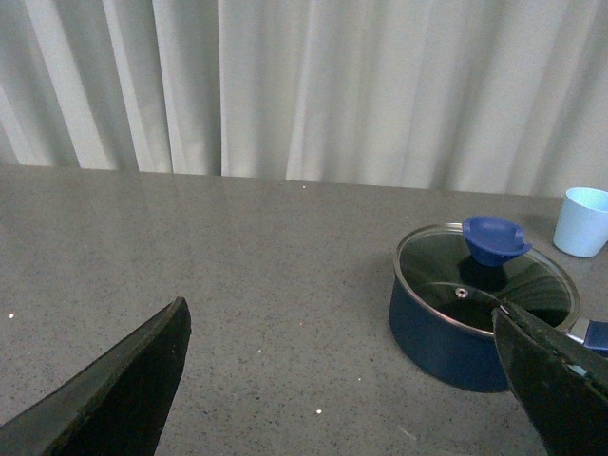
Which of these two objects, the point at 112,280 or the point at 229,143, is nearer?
the point at 112,280

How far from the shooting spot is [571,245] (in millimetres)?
544

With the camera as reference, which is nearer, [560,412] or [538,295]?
[560,412]

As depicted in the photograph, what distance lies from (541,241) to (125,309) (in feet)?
1.955

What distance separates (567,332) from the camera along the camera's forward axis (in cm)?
31.6

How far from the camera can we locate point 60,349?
1.271ft

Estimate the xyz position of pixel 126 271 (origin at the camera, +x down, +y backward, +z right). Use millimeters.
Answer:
(49, -499, -233)

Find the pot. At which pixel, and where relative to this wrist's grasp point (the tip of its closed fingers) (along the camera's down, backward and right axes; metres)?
(446, 337), offset (0.069, -0.225, 0.116)

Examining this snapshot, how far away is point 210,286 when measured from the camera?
0.476 m

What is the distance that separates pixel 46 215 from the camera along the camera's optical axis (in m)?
0.625

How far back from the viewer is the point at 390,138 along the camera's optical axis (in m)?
0.681

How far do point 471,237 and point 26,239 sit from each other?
0.607 metres

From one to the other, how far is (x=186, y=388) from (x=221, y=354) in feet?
0.154

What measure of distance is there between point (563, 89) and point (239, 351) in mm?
652

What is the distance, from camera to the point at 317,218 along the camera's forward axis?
24.73 inches

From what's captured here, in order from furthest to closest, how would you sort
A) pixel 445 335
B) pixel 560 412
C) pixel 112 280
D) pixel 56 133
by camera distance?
1. pixel 56 133
2. pixel 112 280
3. pixel 445 335
4. pixel 560 412

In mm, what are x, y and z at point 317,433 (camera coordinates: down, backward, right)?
(168, -316, 12)

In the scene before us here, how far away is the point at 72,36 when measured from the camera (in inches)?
25.18
